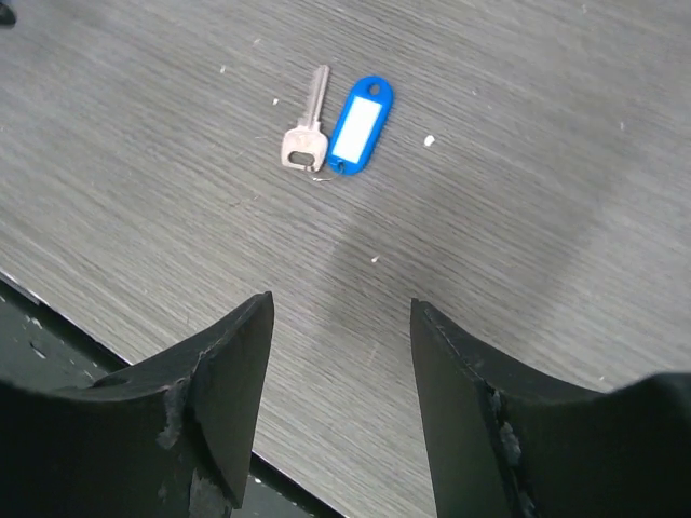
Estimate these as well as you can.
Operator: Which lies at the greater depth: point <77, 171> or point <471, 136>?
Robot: point <77, 171>
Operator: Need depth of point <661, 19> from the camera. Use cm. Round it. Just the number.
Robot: 17
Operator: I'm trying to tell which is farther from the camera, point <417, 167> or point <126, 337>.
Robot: point <126, 337>
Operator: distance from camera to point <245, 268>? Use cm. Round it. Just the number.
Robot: 23
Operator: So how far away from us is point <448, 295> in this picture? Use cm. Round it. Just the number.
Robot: 20
